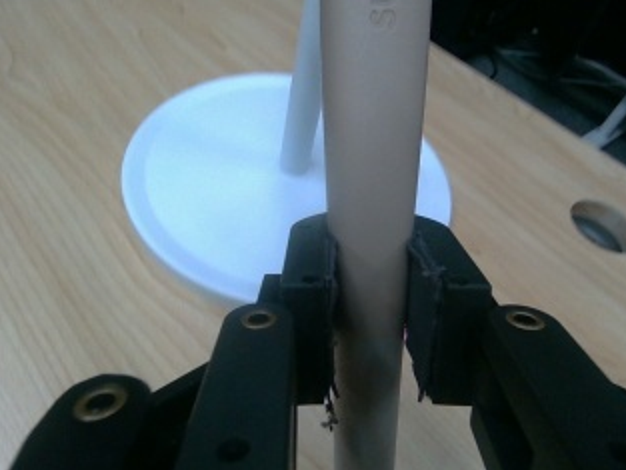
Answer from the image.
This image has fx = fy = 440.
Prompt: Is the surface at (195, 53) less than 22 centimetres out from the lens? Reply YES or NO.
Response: NO.

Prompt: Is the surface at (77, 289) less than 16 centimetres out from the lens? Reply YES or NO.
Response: NO.

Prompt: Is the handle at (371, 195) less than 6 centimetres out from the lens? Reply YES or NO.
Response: NO.

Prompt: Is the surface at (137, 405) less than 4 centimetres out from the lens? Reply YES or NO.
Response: NO.

